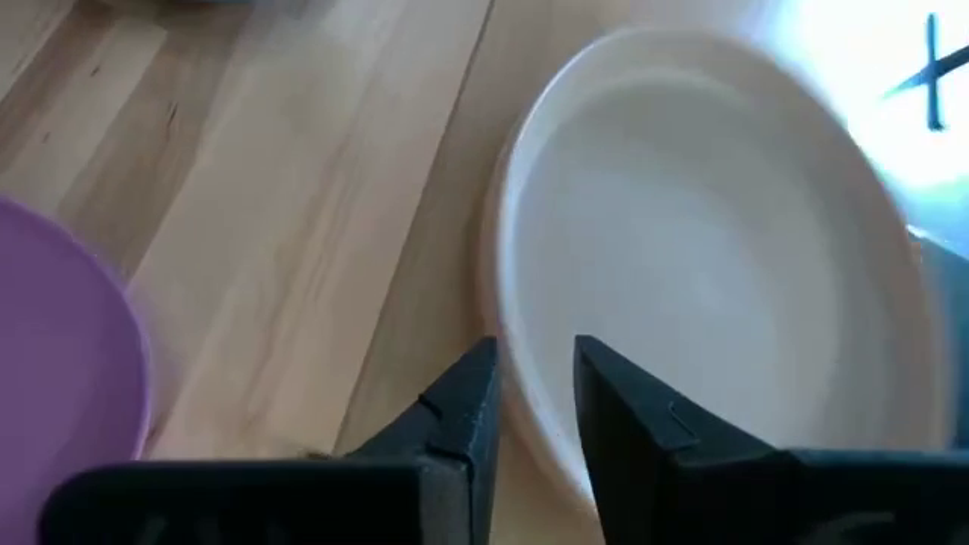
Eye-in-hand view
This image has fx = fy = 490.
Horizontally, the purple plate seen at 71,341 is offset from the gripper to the left.
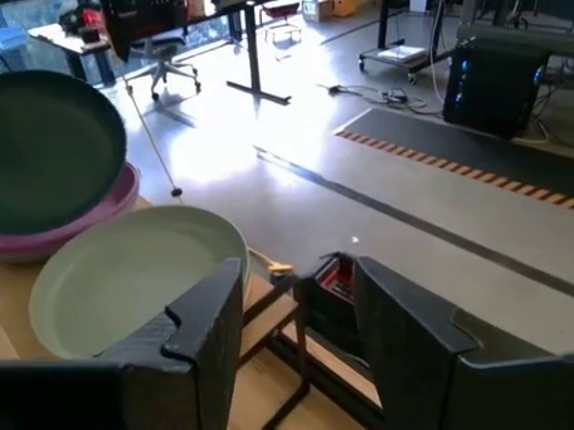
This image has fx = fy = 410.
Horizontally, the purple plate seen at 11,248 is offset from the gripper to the left.
